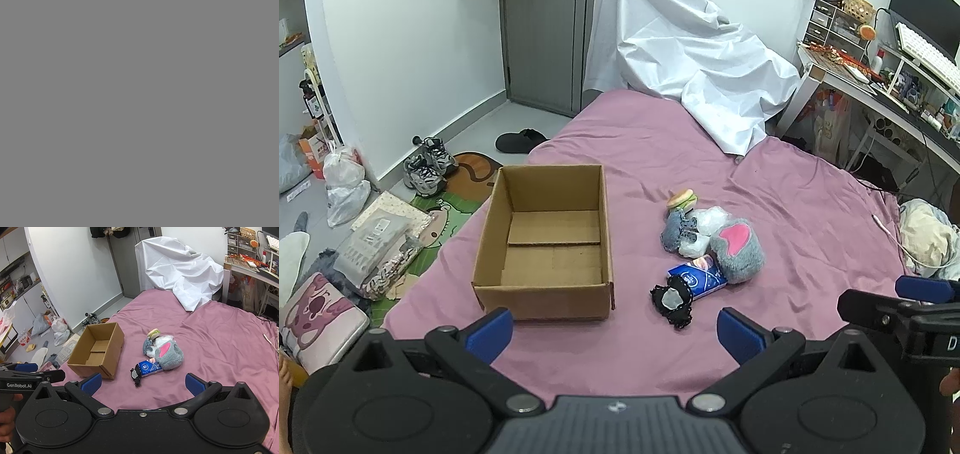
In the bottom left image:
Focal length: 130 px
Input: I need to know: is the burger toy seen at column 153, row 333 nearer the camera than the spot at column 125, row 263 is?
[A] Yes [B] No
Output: [A] Yes
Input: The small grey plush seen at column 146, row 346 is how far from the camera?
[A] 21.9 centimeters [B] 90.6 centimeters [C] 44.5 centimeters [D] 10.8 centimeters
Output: [C] 44.5 centimeters
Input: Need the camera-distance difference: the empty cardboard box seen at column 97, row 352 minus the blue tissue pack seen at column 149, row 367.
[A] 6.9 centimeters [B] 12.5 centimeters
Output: [B] 12.5 centimeters
